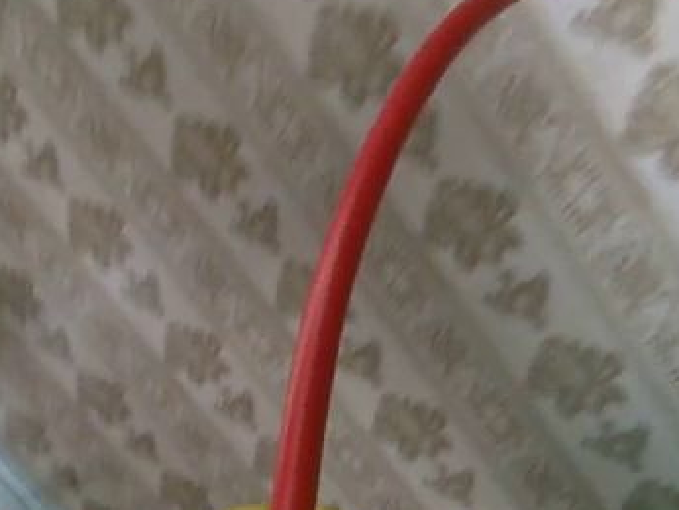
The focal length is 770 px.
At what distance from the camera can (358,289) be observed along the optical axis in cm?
57.4

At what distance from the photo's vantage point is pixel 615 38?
0.43 metres

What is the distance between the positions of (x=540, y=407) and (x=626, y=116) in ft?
0.74

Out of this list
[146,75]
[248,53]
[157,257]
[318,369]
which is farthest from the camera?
[157,257]

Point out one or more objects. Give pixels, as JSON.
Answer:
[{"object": "red cable", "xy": [320, 314]}]

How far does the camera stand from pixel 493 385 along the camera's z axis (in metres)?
0.58

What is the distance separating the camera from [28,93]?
0.58 metres

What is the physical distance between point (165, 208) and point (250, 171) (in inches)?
3.43

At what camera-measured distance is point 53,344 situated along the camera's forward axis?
725mm

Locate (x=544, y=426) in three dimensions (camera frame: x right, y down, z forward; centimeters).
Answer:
(14.9, 12.6, 57.9)

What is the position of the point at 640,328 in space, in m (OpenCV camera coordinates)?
(0.193, 0.048, 0.514)

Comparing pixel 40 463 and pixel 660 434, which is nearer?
pixel 660 434

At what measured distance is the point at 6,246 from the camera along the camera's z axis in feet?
2.22

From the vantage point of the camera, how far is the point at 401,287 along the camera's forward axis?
55.9 centimetres

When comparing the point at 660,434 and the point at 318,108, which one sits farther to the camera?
the point at 660,434

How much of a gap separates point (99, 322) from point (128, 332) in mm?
32

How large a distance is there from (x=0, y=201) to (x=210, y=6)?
0.29m

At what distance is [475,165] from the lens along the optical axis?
19.47 inches
